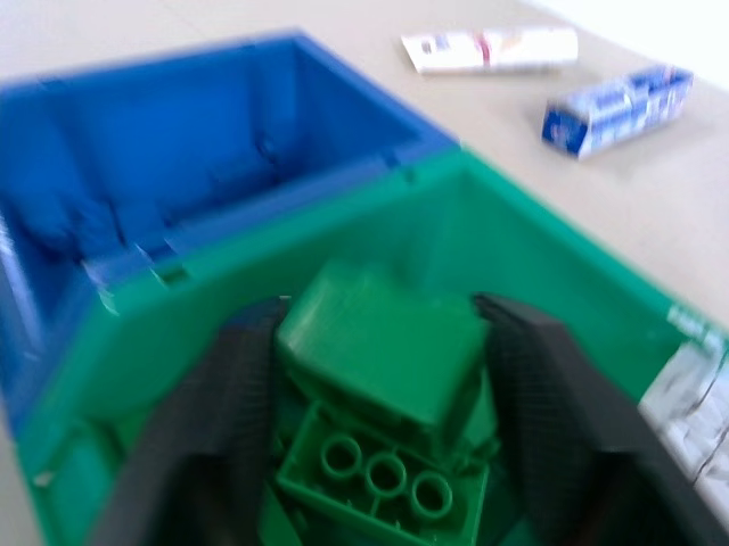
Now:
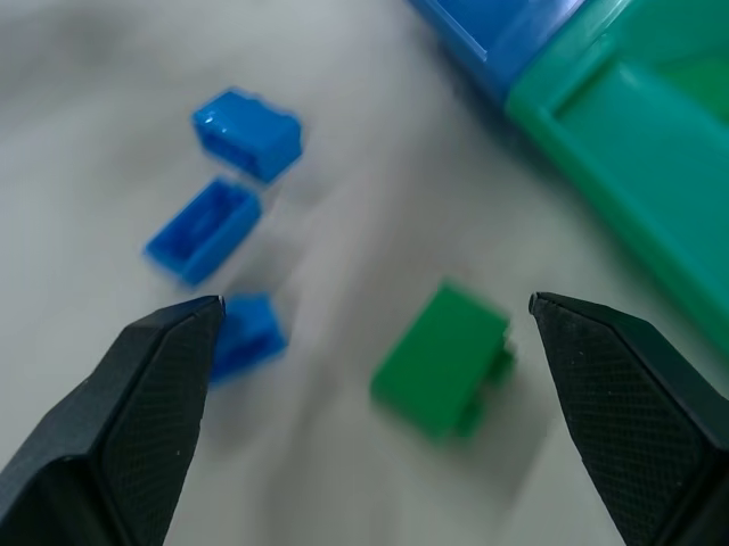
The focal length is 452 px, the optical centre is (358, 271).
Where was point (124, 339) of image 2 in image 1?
on the gripper
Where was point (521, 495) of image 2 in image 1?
out of view
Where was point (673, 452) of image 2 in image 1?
on the gripper
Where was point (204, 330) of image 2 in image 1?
on the gripper
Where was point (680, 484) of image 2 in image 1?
on the gripper
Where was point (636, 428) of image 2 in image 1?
on the gripper
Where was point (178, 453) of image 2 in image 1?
on the gripper
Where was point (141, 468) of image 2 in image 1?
on the gripper
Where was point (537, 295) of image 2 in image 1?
on the gripper
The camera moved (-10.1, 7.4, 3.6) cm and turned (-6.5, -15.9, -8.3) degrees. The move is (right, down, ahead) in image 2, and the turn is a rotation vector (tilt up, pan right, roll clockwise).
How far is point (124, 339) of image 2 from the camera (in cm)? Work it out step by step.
In image 1: it moves with the camera, so can't triangulate
Estimated depth ≈ 7.2 cm
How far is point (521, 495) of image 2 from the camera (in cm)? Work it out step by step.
In image 1: out of view, so can't triangulate
Estimated depth ≈ 9.7 cm
